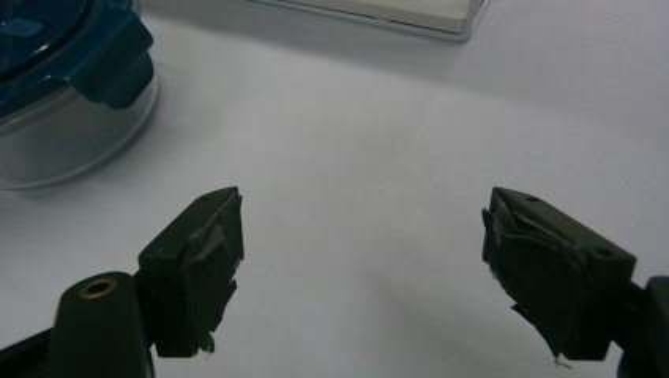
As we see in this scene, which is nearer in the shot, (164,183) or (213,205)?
(213,205)

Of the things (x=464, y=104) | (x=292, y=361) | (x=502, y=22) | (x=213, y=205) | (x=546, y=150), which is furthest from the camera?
(x=502, y=22)

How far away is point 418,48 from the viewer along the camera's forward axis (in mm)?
228

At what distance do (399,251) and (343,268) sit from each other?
2.7cm

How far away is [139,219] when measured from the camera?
0.18 meters

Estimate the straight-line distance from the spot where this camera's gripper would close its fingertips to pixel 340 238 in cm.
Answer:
5.2

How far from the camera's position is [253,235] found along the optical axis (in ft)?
0.55

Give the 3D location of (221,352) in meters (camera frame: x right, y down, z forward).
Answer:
(-0.046, 0.067, 0.140)

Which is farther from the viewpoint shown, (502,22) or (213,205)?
(502,22)

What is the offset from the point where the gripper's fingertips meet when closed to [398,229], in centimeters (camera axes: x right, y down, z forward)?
(2.1, 1.2, 4.8)

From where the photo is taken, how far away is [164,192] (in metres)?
0.19

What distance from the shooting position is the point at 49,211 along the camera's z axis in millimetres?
189

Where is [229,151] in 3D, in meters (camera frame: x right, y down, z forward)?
(-0.060, -0.021, 0.199)

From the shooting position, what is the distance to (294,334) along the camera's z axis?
0.14 meters

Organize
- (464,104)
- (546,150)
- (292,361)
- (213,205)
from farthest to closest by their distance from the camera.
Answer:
(464,104), (546,150), (292,361), (213,205)

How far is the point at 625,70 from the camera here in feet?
0.65

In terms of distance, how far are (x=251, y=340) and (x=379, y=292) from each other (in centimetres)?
5.7

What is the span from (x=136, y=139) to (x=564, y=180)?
9.43 inches

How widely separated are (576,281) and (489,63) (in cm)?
18.3

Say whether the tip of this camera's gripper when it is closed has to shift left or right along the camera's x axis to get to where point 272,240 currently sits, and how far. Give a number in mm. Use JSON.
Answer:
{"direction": "left", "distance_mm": 38}

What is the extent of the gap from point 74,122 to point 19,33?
6.6 cm

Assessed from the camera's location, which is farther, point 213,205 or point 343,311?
point 343,311

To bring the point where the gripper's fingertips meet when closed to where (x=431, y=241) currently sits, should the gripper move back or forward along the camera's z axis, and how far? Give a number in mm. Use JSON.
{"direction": "forward", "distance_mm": 43}

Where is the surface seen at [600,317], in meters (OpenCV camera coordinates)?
(0.050, 0.024, 0.064)

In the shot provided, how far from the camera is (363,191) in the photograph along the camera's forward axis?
0.17 meters

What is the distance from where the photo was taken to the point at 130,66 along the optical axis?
16.5 cm

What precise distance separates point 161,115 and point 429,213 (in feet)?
0.58
